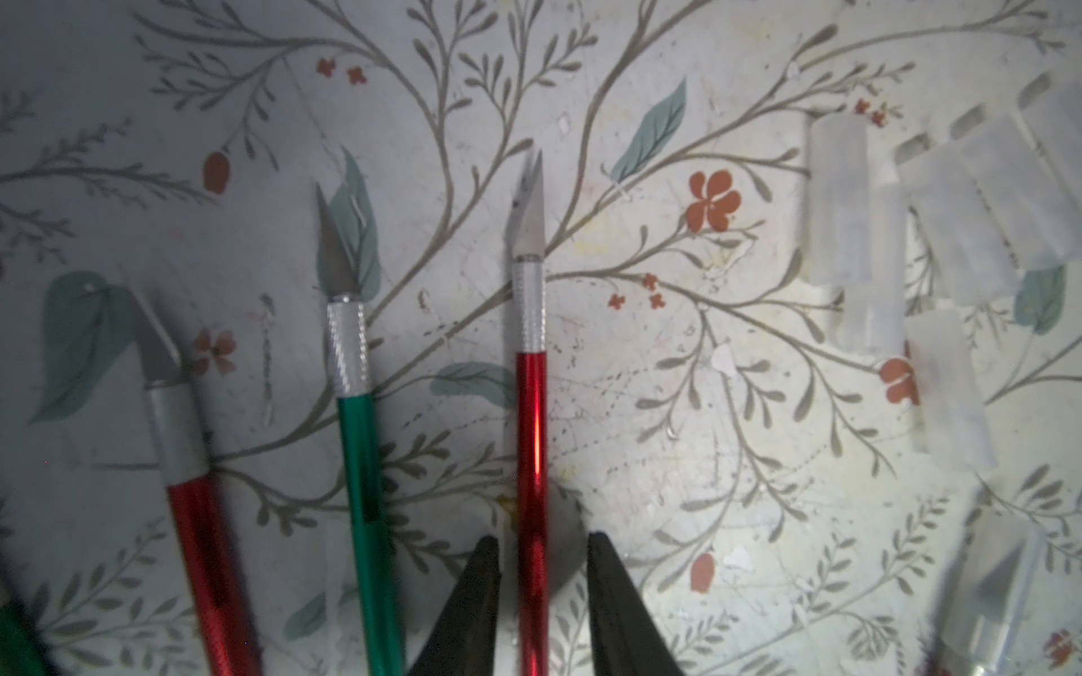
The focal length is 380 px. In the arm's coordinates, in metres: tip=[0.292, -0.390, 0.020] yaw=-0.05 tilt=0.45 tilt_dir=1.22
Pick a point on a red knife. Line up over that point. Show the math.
Red knife: pixel (533, 446)
Going straight down, the gripper lands at: (540, 551)
Error right in the picture: about -0.002 m
Error up in the picture: about 0.026 m
Picture right, in the arm's axes = (cos(yaw), sin(yaw)) = (cos(-0.05), sin(-0.05)) = (0.999, -0.050)
Picture up, in the arm's axes = (-sin(yaw), cos(yaw)) = (0.050, 0.999)
Move = error right * picture right + error up * picture up = -0.002 * (0.999, -0.050) + 0.026 * (0.050, 0.999) = (-0.001, 0.026) m
New position = tip + move = (0.292, -0.390) + (-0.001, 0.026) = (0.291, -0.364) m
Distance to move = sqrt((-0.001)^2 + 0.026^2) = 0.026 m
Lined up to begin with (within 0.02 m)? 0.026 >= 0.02, so no
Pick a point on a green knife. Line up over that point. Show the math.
Green knife: pixel (359, 446)
Going straight down, the gripper lands at: (540, 551)
Error right in the picture: about -0.042 m
Error up in the picture: about 0.028 m
Picture right, in the arm's axes = (cos(yaw), sin(yaw)) = (cos(-0.05), sin(-0.05)) = (0.999, -0.050)
Picture up, in the arm's axes = (-sin(yaw), cos(yaw)) = (0.050, 0.999)
Move = error right * picture right + error up * picture up = -0.042 * (0.999, -0.050) + 0.028 * (0.050, 0.999) = (-0.041, 0.030) m
New position = tip + move = (0.292, -0.390) + (-0.041, 0.030) = (0.251, -0.360) m
Distance to move = sqrt((-0.041)^2 + 0.030^2) = 0.051 m
Lined up to begin with (within 0.02 m)? 0.051 >= 0.02, so no
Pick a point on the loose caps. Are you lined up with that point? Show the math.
Loose caps: pixel (838, 198)
Going straight down, the gripper lands at: (540, 551)
Error right in the picture: about 0.078 m
Error up in the picture: about 0.084 m
Picture right, in the arm's axes = (cos(yaw), sin(yaw)) = (cos(-0.05), sin(-0.05)) = (0.999, -0.050)
Picture up, in the arm's axes = (-sin(yaw), cos(yaw)) = (0.050, 0.999)
Move = error right * picture right + error up * picture up = 0.078 * (0.999, -0.050) + 0.084 * (0.050, 0.999) = (0.082, 0.080) m
New position = tip + move = (0.292, -0.390) + (0.082, 0.080) = (0.374, -0.310) m
Distance to move = sqrt(0.082^2 + 0.080^2) = 0.115 m
Lined up (within 0.02 m)? 0.115 >= 0.02, so no
